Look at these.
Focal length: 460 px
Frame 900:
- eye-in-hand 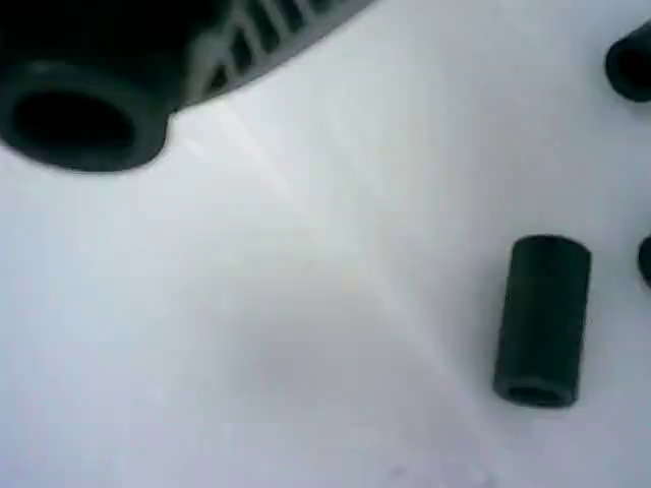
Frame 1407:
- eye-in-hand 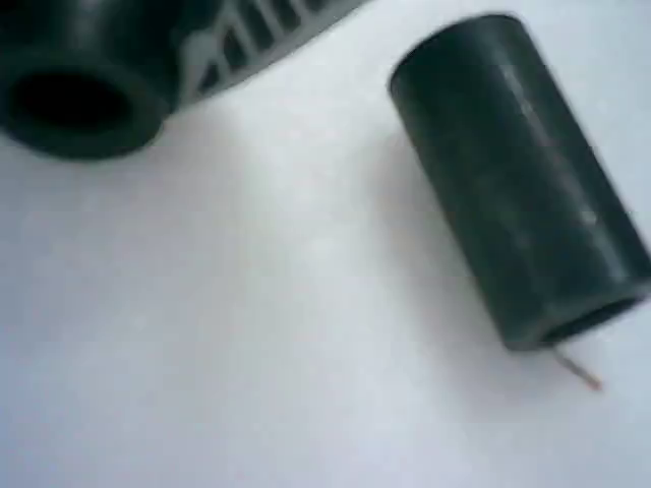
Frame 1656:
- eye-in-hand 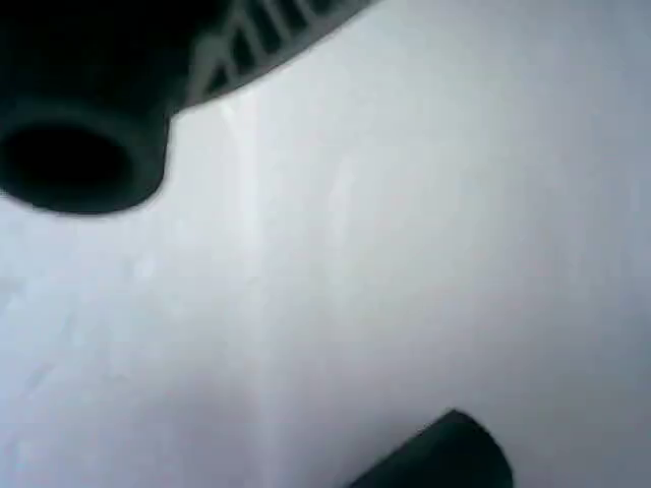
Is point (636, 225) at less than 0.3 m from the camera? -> Yes
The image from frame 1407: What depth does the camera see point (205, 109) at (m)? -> 0.117 m
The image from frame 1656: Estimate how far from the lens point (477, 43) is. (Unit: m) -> 0.193 m
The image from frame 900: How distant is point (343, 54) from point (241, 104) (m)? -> 0.051 m
